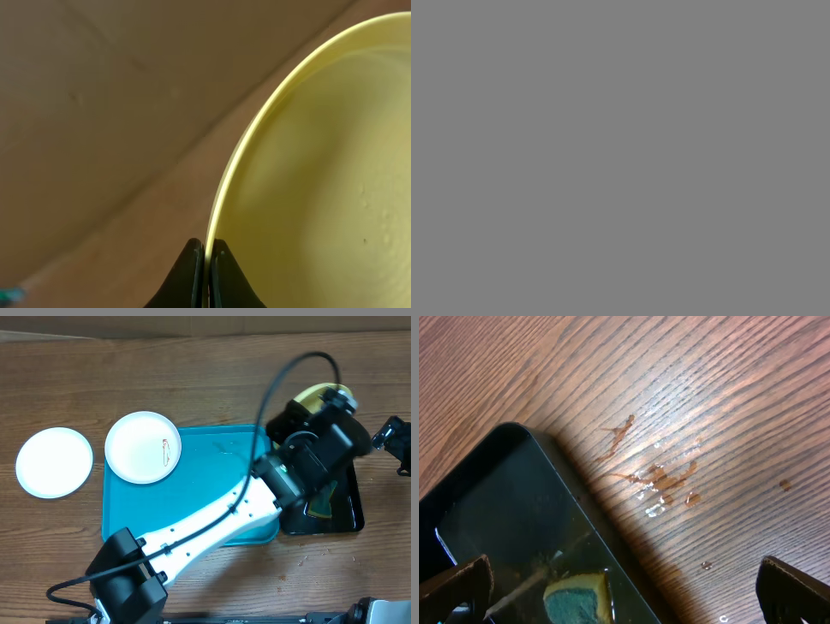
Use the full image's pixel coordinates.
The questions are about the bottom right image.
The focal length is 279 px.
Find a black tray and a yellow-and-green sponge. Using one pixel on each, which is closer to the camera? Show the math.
Black tray: at (497, 512), depth ≈ 26.6 cm
Yellow-and-green sponge: at (578, 595), depth ≈ 22.4 cm
Comparison: 22.4 < 26.6
Closer to the camera: yellow-and-green sponge
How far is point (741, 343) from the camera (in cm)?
19.5
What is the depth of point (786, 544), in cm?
20.2
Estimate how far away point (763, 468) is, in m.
0.201
